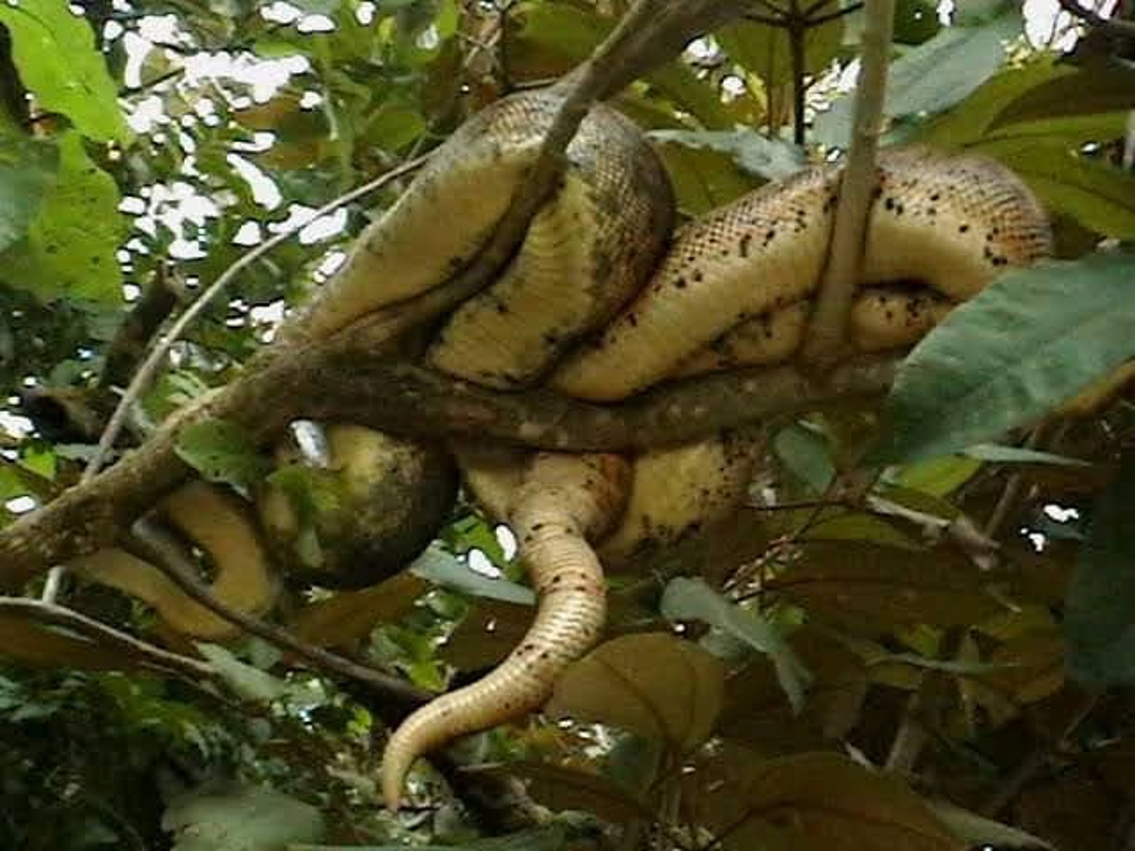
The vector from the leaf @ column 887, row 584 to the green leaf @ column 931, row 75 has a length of 0.38m.
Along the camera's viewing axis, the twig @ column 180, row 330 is 2.42m out.
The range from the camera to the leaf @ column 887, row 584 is 2.19m.
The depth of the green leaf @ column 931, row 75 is 2.06m.
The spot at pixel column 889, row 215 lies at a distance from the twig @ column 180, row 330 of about 0.68m.
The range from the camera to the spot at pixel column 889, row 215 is 2.01m.
